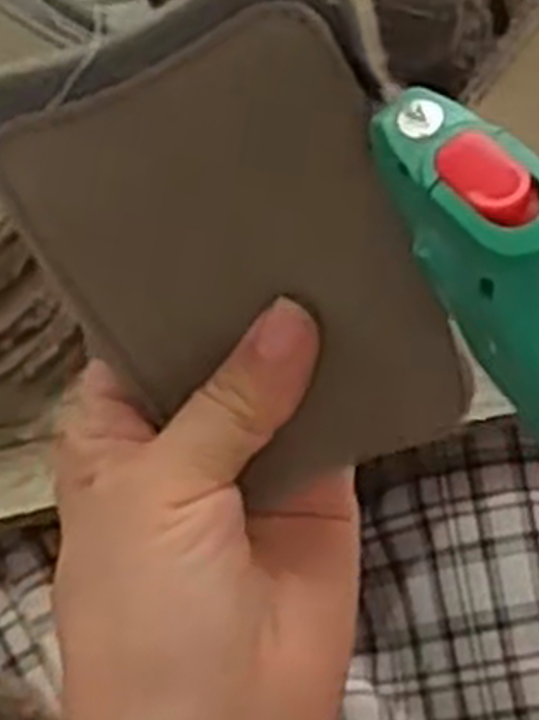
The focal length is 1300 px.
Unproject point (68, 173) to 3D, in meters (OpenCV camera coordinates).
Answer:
(-0.046, -0.043, 0.299)

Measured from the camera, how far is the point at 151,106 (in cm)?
29.1

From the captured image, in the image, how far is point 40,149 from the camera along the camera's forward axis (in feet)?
0.974

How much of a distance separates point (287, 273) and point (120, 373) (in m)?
0.050

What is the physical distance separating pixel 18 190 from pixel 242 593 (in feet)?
0.343

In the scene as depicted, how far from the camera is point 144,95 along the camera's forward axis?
0.290m

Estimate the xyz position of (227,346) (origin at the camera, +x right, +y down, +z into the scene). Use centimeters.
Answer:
(-1.0, -0.4, 32.3)

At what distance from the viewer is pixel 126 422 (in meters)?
0.336

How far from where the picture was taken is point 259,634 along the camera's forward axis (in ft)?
1.009

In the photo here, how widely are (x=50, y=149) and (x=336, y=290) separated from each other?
0.074 m

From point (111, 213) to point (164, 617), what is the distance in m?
0.090

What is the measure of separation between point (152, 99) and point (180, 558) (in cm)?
10.1

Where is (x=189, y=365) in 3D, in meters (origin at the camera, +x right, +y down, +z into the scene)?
(-0.019, 0.001, 0.326)

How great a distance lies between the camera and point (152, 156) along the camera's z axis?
297 millimetres

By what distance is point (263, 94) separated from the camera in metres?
0.288

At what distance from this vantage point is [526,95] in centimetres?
47.1

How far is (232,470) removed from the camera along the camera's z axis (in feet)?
1.042
